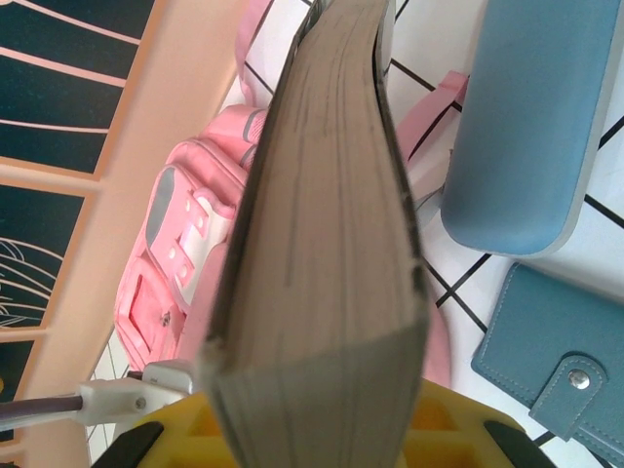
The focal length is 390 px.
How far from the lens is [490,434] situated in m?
0.058

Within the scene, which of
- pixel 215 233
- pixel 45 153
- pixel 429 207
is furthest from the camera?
pixel 45 153

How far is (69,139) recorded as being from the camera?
501 mm

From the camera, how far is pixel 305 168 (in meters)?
0.064

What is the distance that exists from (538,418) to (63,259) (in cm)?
67.5

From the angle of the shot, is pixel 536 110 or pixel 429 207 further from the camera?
pixel 429 207

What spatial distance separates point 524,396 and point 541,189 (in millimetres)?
123

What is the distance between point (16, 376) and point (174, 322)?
592 mm

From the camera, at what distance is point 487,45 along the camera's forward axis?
9.04 inches

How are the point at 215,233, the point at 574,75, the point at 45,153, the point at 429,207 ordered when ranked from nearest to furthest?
the point at 574,75
the point at 429,207
the point at 215,233
the point at 45,153

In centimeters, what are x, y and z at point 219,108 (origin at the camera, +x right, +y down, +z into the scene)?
(-13.0, -18.4, 54.5)

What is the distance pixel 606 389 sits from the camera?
0.195 m

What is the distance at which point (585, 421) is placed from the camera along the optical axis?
0.664 ft

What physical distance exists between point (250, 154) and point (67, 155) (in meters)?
0.303

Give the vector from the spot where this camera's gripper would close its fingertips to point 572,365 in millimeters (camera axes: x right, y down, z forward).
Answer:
(138, 34, 111)

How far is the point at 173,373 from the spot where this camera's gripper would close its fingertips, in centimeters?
15.0

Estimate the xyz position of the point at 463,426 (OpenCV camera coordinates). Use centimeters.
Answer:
(2.4, 3.0, 6.1)

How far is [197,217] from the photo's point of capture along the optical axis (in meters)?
0.395

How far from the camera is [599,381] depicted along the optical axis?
0.644 feet

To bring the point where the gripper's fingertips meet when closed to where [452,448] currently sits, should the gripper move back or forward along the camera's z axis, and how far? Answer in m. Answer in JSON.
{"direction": "back", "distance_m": 0.037}

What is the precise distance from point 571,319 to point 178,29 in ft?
1.648

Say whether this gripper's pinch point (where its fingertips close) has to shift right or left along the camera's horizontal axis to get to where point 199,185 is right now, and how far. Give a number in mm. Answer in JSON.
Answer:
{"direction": "left", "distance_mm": 120}

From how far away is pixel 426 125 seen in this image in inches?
11.86

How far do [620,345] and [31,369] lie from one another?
0.940 meters

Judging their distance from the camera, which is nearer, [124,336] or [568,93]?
[568,93]

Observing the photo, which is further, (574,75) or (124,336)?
(124,336)

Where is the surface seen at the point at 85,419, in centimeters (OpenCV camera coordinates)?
(-12.8, 10.2, 21.5)
